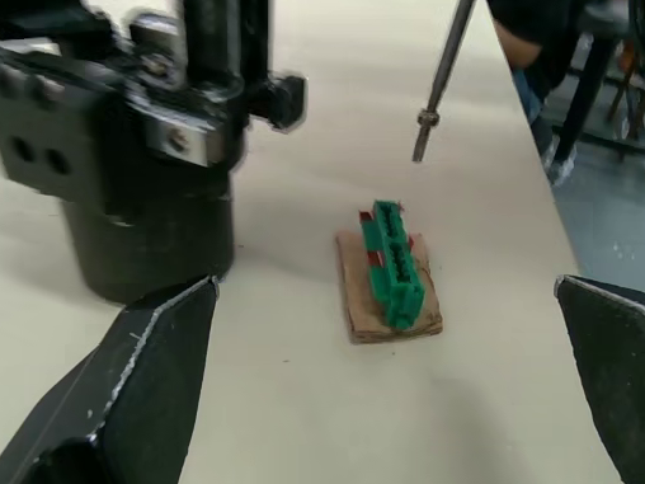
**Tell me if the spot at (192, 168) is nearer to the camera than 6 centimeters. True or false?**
false

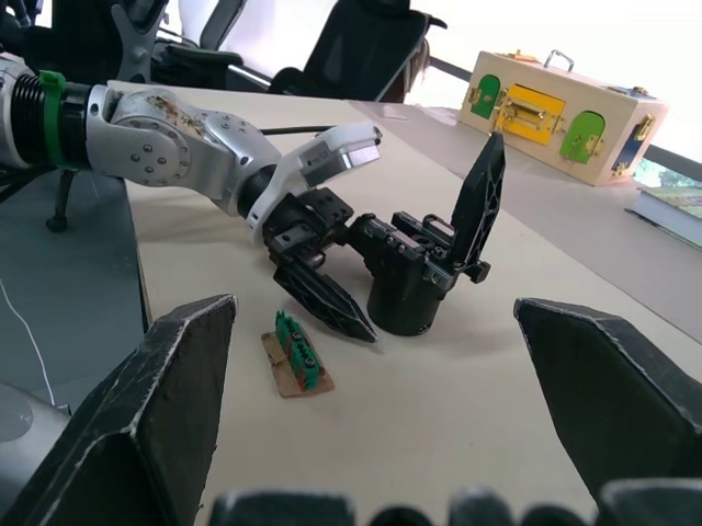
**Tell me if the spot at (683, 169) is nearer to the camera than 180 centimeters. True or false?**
true

